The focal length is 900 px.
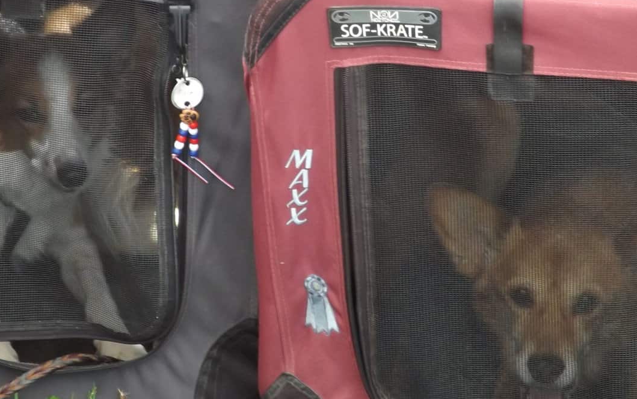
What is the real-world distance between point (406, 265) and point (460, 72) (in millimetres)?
294

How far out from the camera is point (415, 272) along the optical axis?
4.39 ft

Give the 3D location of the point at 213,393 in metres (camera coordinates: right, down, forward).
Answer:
(-0.18, 0.34, 1.56)

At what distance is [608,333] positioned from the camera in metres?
1.31

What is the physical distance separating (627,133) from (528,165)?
5.3 inches

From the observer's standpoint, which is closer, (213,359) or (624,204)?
(624,204)

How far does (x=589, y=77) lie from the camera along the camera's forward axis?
1.21 metres

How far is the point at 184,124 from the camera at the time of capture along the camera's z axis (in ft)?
4.65

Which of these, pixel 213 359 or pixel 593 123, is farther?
pixel 213 359

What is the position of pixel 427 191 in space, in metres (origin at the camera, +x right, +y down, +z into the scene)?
(0.16, -0.01, 1.31)

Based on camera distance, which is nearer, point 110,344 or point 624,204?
point 624,204

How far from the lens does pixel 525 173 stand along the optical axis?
1270 mm

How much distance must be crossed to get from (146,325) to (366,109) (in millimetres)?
539

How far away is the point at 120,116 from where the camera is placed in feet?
4.65

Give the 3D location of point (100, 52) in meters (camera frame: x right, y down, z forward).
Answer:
(-0.34, -0.23, 1.39)

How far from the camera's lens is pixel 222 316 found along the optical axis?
1531 mm

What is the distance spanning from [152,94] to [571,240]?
67cm

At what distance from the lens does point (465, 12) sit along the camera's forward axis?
1.21 meters

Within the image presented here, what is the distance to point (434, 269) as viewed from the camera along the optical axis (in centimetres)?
134

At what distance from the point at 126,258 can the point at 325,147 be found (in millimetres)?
407

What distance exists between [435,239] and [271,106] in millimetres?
310
